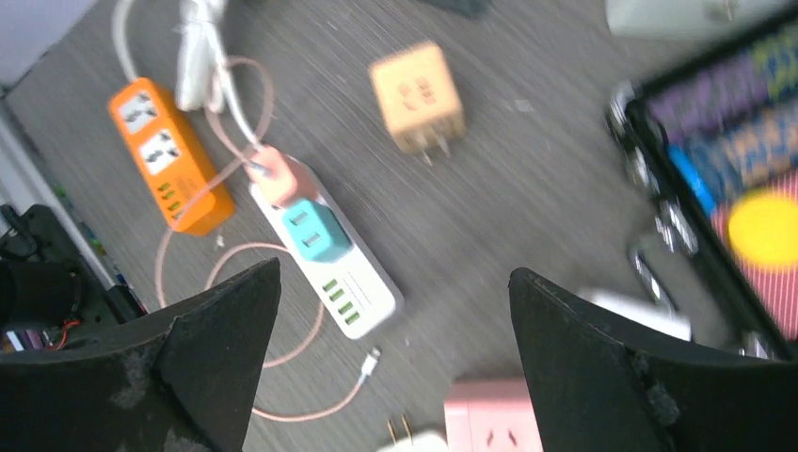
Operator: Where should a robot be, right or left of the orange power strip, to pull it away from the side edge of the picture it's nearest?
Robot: Right
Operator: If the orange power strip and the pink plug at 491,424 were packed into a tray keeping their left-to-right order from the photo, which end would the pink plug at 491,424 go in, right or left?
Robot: Right
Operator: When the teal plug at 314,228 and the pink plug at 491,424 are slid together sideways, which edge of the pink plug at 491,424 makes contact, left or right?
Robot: Left
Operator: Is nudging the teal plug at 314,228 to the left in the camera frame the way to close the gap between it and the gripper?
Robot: No
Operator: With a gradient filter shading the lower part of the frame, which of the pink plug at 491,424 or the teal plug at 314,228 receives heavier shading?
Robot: The pink plug
